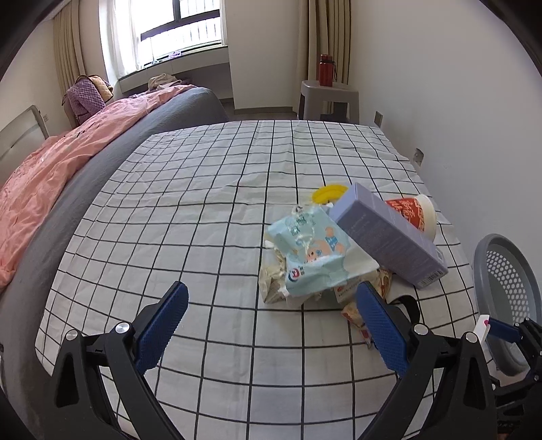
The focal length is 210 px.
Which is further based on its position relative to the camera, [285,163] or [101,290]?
[285,163]

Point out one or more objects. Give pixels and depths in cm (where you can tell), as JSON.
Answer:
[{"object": "red bottle", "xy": [326, 69], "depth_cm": 80.5}, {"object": "wall", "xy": [457, 102]}, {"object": "grey stool", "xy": [327, 102]}, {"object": "pink duvet", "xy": [51, 169]}, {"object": "light blue wipes pack", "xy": [312, 250], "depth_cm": 16.5}, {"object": "yellow lid", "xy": [329, 194], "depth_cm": 30.1}]

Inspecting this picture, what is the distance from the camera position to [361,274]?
142 mm

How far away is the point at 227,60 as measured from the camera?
1522 millimetres

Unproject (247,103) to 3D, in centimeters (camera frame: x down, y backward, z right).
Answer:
(-124.9, -175.0, -24.1)

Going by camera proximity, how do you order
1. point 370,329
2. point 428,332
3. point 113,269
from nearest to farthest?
point 428,332 < point 370,329 < point 113,269

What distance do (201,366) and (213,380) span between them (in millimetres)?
19

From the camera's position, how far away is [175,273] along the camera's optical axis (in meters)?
0.23

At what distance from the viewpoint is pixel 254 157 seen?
1.283 feet

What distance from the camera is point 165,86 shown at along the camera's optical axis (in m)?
1.50

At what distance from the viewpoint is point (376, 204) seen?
0.530 feet

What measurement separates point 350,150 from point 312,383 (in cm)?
42.9

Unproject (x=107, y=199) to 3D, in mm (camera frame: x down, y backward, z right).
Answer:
(-66, -325, -338)

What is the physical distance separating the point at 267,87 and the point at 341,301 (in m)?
2.02

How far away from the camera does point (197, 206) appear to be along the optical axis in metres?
0.30

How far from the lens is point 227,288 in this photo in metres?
0.21

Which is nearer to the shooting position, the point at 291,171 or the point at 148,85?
the point at 291,171

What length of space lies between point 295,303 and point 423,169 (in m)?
0.91
